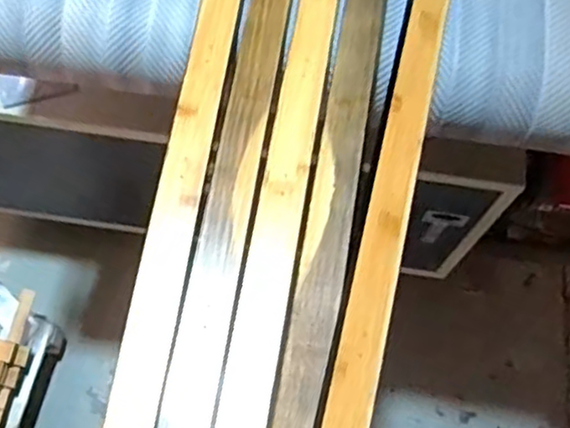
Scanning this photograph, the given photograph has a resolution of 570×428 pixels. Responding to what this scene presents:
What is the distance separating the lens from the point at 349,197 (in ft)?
1.942

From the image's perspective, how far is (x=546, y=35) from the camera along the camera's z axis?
74.5 centimetres

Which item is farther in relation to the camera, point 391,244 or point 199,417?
point 391,244

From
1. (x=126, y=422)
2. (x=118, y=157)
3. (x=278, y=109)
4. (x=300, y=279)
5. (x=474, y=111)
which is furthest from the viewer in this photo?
(x=118, y=157)

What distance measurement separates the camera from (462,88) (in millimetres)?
719

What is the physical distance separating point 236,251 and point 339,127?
15.7cm

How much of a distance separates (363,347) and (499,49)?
0.374 metres

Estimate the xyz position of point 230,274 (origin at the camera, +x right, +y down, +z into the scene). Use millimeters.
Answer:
(-47, 51, 549)

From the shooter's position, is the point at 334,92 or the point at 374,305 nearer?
the point at 374,305

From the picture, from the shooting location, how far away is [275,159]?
2.010ft

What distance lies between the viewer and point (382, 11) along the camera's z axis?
2.309ft

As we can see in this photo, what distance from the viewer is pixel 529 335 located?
5.102ft

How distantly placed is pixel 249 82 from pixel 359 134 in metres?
0.117

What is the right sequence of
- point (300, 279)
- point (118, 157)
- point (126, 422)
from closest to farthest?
point (126, 422)
point (300, 279)
point (118, 157)

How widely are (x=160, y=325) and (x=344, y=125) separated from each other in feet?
0.821

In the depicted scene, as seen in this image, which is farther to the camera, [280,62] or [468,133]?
[468,133]

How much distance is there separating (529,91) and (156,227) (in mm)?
416

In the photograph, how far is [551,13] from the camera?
75.8 cm

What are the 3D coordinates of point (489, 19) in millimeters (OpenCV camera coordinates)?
(211, -200, 740)

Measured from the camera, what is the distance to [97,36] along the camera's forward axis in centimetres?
70.9

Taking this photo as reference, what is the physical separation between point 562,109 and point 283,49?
0.296m

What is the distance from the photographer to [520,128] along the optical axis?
2.421ft

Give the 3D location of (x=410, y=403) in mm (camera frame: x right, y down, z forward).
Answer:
(272, 420, 1475)
